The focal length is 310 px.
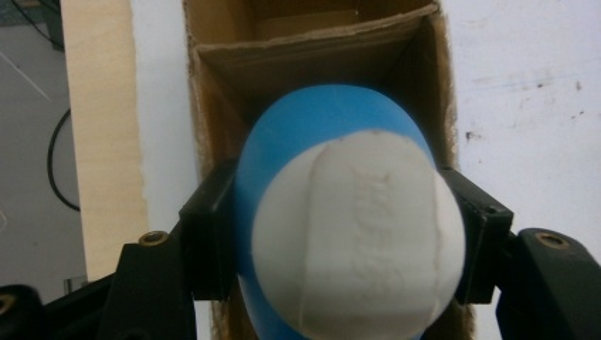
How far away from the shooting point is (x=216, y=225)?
7.5cm

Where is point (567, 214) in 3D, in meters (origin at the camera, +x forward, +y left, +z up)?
(0.265, -0.232, -0.038)

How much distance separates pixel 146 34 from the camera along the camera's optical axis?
30.6 cm

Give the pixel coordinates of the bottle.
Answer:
(347,234)

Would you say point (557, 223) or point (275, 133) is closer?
point (275, 133)

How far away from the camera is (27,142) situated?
3.504 feet

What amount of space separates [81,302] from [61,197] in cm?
125.6

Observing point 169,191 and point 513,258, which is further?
point 169,191

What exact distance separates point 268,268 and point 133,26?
338mm

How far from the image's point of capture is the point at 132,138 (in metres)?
0.32

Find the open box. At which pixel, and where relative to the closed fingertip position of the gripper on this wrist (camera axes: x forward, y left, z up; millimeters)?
(319, 54), offset (22, 1, 59)

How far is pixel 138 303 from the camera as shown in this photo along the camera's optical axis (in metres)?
0.06

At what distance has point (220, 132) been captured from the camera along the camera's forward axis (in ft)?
0.46

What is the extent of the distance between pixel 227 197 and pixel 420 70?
98 mm

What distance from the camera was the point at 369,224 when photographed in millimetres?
60

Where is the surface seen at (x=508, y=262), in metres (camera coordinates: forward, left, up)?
(0.074, -0.050, -0.022)

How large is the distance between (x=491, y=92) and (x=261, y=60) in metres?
0.23

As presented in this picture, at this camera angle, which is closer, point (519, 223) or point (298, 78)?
point (298, 78)

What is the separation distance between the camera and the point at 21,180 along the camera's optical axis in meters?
1.07
